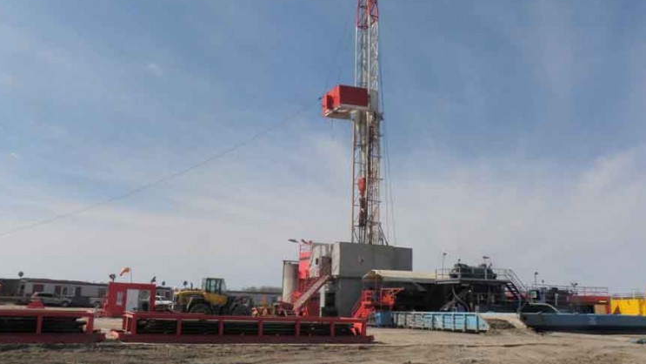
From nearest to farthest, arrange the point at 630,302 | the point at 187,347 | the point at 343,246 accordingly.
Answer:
the point at 187,347 → the point at 630,302 → the point at 343,246

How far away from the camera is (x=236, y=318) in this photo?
70.7 ft

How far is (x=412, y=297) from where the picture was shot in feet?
132

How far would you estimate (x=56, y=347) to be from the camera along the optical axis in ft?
56.8

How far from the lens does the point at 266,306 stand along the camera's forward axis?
40948mm

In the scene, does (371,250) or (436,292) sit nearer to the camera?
(436,292)

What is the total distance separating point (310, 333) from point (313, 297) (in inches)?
969

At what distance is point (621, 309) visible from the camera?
36546 mm

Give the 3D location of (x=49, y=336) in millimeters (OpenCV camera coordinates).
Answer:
(-8602, 4847, 18808)

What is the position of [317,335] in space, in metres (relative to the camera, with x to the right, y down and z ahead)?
(-0.20, 5.79, 22.63)

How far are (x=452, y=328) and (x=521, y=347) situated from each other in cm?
916

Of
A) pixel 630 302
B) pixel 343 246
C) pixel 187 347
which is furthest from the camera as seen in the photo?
pixel 343 246

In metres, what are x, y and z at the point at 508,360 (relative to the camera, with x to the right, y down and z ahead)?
(5.15, 4.97, 16.72)

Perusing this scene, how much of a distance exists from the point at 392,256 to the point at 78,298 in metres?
42.5

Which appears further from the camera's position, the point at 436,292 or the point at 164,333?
the point at 436,292

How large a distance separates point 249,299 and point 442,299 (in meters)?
12.8

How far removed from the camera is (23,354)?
15315 millimetres

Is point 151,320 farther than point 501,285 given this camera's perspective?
No

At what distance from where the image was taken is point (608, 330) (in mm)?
29054

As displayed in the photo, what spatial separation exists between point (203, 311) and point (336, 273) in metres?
14.8

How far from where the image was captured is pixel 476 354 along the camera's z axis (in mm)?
18102

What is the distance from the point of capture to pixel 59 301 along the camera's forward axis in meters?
60.0

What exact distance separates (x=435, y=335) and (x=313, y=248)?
24.9 meters
